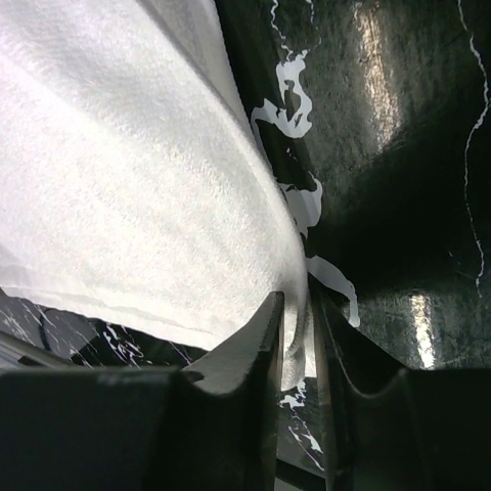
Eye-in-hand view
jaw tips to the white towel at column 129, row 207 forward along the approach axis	41 millimetres
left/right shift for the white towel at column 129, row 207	left: 71 millimetres
